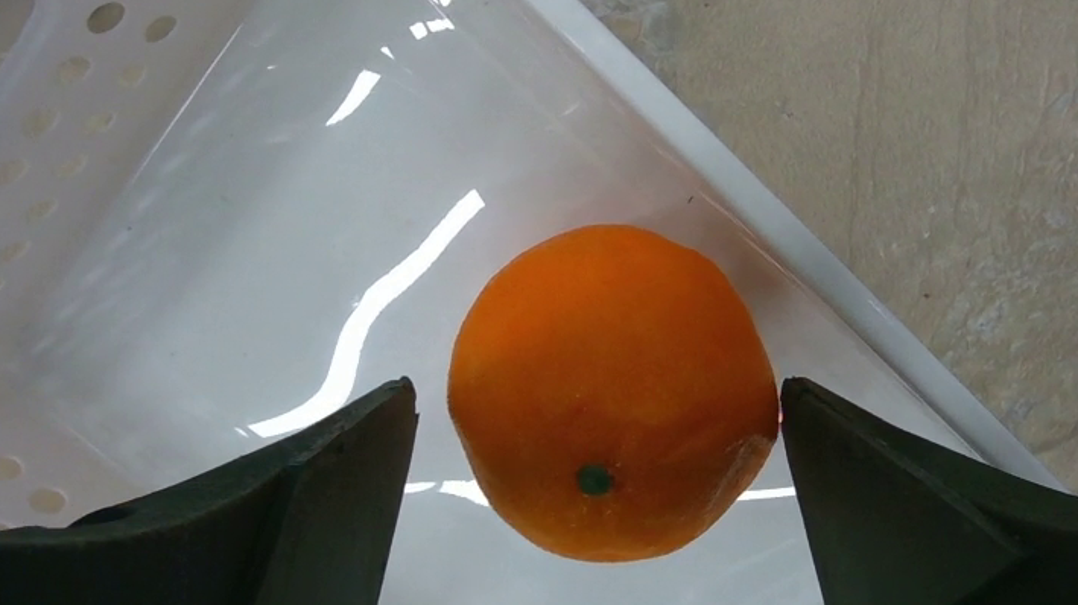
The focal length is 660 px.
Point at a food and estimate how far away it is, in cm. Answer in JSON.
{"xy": [615, 391], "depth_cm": 11.7}
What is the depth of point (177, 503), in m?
0.081
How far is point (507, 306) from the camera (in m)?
0.129
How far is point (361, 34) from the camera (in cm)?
17.0
